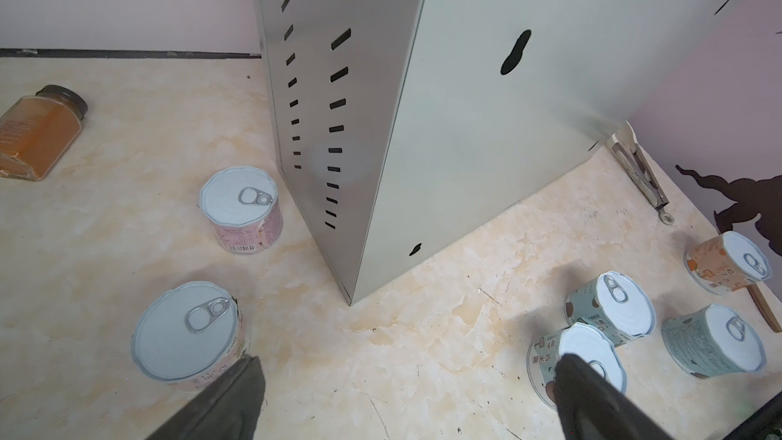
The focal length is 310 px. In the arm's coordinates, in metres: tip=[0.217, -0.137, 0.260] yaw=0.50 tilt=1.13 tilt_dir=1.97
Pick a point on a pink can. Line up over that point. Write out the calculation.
Pink can: pixel (239, 195)
Spot straight below the gripper: (349, 429)
Error right in the image ≈ -0.139 m
Error up in the image ≈ 0.189 m
Image right, in the arm's axes = (cos(yaw), sin(yaw)) = (cos(0.50), sin(0.50)) = (0.878, 0.479)
Image up, in the arm's axes = (-sin(yaw), cos(yaw)) = (-0.479, 0.878)
Move = error right × image right + error up × image up = -0.139 × (0.878, 0.479) + 0.189 × (-0.479, 0.878) = (-0.213, 0.099) m
Target = tip + move = (0.217, -0.137) + (-0.213, 0.099) = (0.004, -0.038) m
Distance to move = √((-0.213)² + 0.099²) = 0.235 m
Already lined up (within 0.02 m)? 0.235 ≥ 0.02, so no
